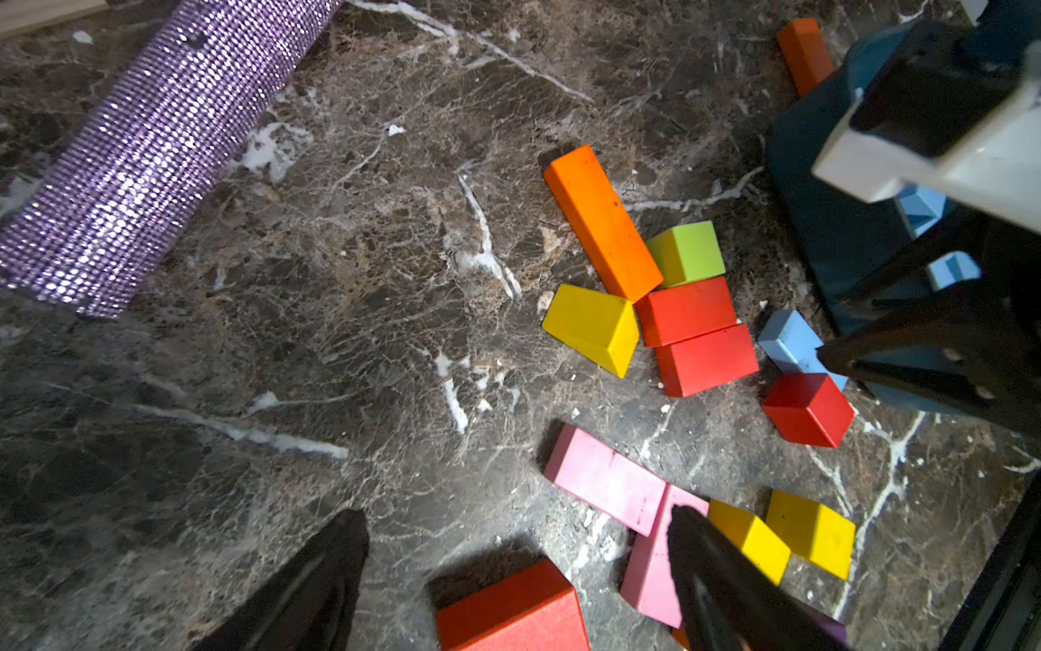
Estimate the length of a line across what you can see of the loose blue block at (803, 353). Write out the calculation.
Physical span: about 3.2 cm
Edge pixels: (782, 371), (821, 340)
Apparent span = sqrt((821 - 782)^2 + (371 - 340)^2) = 50 px
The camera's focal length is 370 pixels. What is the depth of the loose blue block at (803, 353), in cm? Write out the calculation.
Depth = focal length * physical span / apparent span = 370 * 3.2 / 50 = 23.7 cm
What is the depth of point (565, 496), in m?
0.192
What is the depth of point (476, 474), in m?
0.181
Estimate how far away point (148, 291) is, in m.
0.155
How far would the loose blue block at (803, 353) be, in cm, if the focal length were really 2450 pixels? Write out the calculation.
Depth = focal length * physical span / apparent span = 2450 * 3.2 / 50 = 156.8 cm
